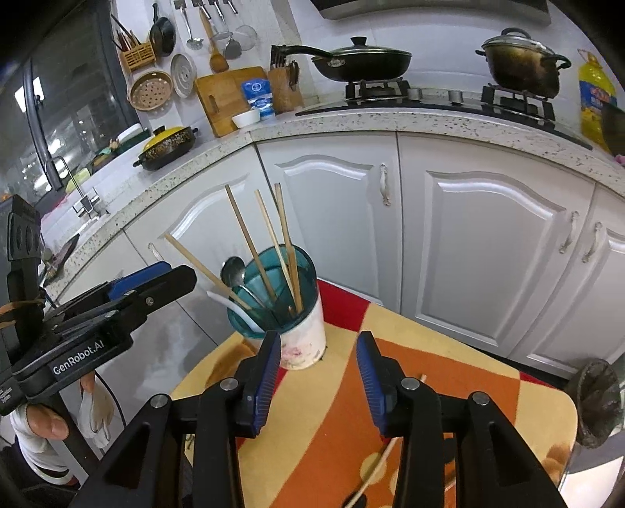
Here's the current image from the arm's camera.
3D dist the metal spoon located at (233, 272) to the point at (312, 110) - 53.3 cm
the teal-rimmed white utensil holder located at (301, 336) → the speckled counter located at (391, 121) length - 41.6 cm
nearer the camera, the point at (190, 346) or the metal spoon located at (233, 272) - the metal spoon located at (233, 272)
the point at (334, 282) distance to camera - 95.2 cm
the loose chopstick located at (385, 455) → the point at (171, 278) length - 28.3 cm
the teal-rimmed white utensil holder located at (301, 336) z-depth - 27.0 cm
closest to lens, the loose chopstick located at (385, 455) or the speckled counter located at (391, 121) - the loose chopstick
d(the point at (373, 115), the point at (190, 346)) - 81.2 cm
